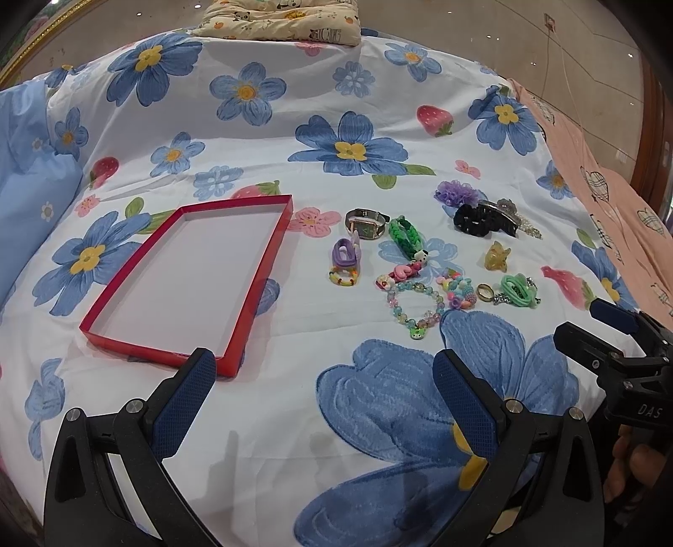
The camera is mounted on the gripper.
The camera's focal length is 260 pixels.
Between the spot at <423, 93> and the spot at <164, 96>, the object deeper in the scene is the spot at <423, 93>.
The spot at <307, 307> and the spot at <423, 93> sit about 27.2 inches from each other.
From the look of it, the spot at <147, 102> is 16.3 inches from the camera.
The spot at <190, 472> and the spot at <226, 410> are 2.2 inches apart.
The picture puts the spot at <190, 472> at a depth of 4.5 inches.
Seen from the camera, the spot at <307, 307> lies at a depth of 9.6 inches.
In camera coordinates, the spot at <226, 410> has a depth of 6.2 inches.
